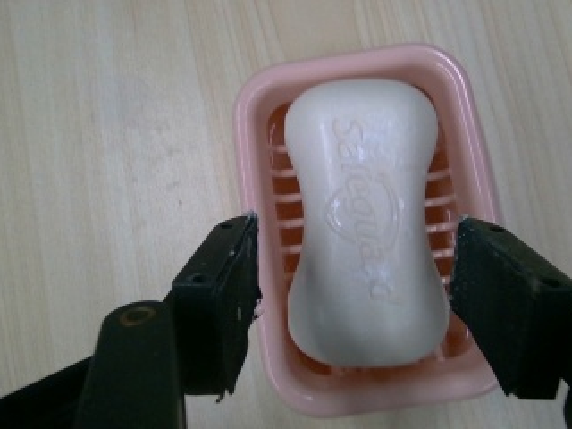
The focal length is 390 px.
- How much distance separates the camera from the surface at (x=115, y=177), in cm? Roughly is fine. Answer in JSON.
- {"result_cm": 18}
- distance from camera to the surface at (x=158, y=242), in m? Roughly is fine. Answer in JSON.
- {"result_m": 0.17}
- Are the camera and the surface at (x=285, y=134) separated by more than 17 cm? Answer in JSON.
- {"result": false}
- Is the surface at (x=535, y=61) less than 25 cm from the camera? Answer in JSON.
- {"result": true}
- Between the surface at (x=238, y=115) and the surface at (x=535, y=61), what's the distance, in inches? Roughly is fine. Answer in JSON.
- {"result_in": 5}
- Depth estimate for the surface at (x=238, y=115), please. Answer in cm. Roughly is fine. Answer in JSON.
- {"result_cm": 14}
